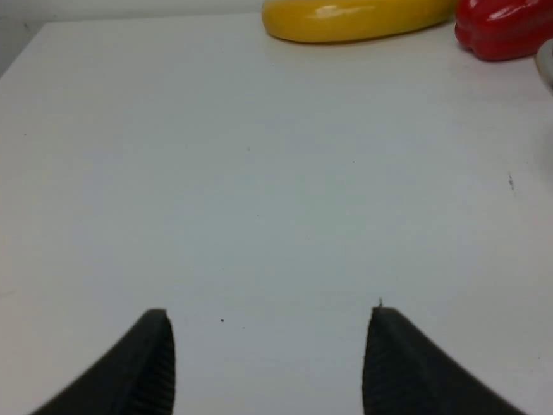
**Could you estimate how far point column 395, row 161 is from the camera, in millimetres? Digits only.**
368

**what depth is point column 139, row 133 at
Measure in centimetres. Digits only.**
40.9

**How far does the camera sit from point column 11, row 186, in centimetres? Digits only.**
37.3

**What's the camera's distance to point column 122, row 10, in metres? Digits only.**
0.565

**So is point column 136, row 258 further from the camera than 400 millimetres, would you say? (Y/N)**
N

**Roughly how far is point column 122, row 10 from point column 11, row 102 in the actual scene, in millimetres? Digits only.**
168

